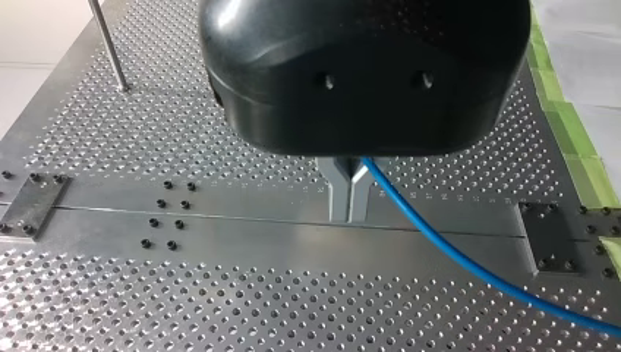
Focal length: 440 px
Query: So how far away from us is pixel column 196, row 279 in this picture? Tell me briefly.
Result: Looks like 49.0 cm.
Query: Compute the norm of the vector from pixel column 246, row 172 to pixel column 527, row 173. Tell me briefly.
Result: Roughly 37.9 cm in a straight line.
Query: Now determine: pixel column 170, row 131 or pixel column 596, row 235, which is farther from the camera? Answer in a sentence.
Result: Pixel column 170, row 131 is further away.
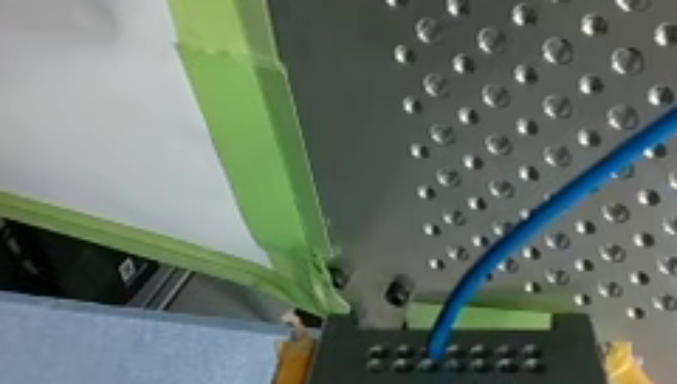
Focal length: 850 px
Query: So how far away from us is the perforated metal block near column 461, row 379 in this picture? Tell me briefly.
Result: Looks like 11.2 cm.
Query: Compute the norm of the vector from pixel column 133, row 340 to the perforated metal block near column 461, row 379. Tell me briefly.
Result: Roughly 35.9 cm in a straight line.
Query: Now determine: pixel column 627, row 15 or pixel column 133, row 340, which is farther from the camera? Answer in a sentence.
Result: Pixel column 133, row 340 is further away.
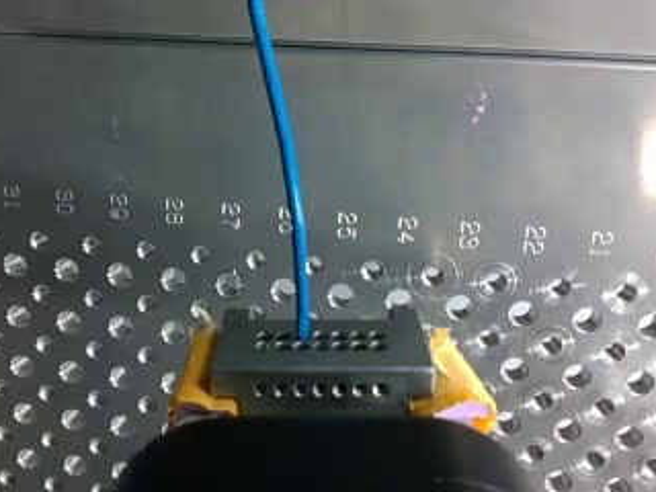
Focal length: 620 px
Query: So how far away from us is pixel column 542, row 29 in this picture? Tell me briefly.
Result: Looks like 18.7 cm.
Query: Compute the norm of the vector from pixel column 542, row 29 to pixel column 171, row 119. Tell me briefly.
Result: Roughly 11.9 cm in a straight line.
